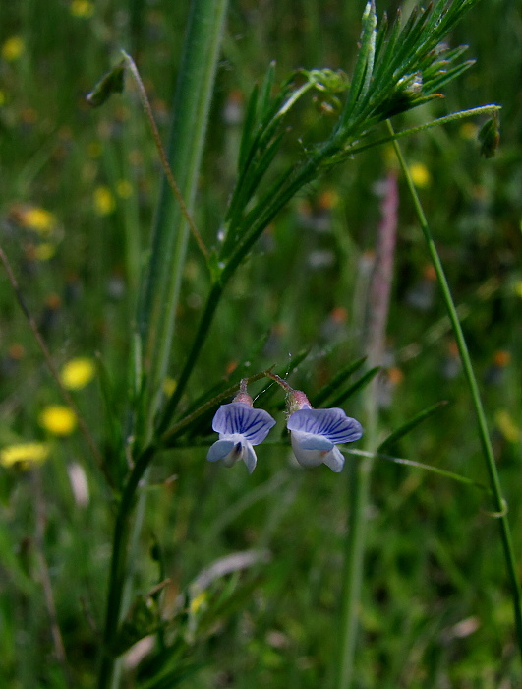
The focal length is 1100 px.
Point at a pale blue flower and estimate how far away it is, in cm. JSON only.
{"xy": [321, 436], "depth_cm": 11.1}
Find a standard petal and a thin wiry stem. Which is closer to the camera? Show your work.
Standard petal: at (326, 424), depth ~ 11.3 cm
Thin wiry stem: at (164, 155), depth ~ 13.5 cm
Comparison: 11.3 < 13.5
Answer: standard petal
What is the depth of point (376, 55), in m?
0.13
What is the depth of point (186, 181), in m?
0.15
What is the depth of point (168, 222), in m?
0.16
